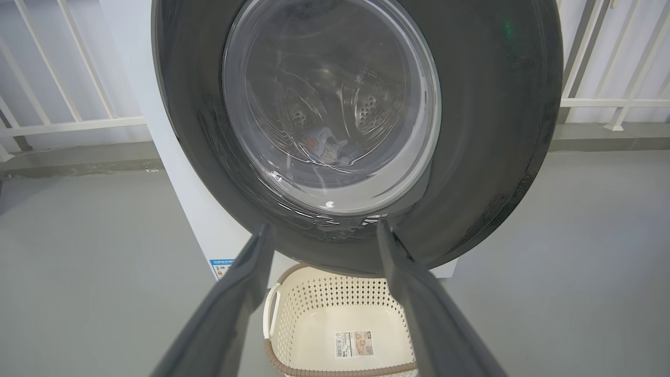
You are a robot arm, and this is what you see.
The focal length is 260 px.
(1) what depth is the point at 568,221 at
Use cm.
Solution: The depth is 76.7 cm.
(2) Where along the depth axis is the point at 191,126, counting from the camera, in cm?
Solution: About 35.4 cm.
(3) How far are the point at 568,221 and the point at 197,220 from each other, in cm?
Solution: 102.5 cm
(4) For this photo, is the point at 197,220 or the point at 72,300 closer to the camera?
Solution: The point at 197,220, by the look of it.
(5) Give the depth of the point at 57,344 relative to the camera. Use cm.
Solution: 50.1 cm.
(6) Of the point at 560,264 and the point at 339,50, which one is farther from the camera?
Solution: Farther: the point at 560,264
